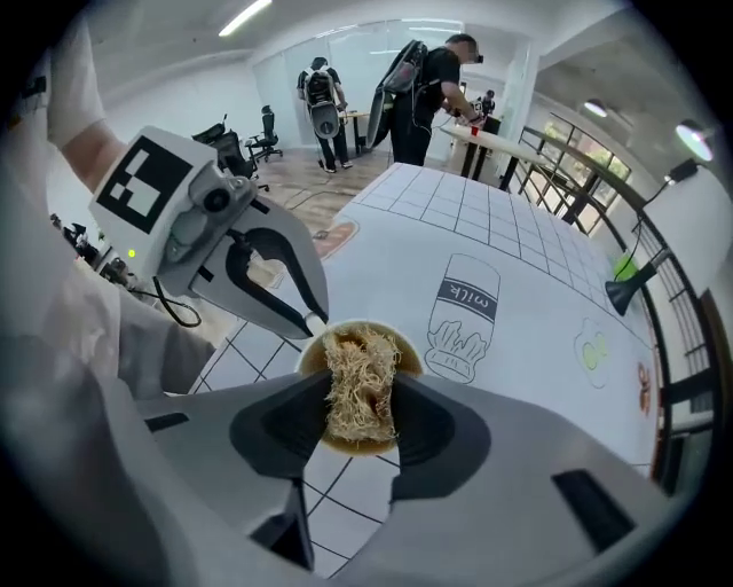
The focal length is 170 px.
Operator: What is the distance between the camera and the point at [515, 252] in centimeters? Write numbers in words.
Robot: Twenty-six centimetres
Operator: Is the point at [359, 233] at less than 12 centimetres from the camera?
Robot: Nope
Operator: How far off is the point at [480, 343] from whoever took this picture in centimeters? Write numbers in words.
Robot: Nineteen centimetres
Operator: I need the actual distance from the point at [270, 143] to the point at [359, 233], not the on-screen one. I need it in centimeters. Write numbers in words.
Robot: Four hundred forty-seven centimetres
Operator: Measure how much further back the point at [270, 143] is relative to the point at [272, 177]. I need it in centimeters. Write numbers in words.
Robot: Forty-one centimetres
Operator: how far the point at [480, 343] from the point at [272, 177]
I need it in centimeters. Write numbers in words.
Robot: Three hundred forty-five centimetres
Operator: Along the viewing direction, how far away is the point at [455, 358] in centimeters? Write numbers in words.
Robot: Eighteen centimetres
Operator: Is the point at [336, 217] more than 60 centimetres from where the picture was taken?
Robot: Nope
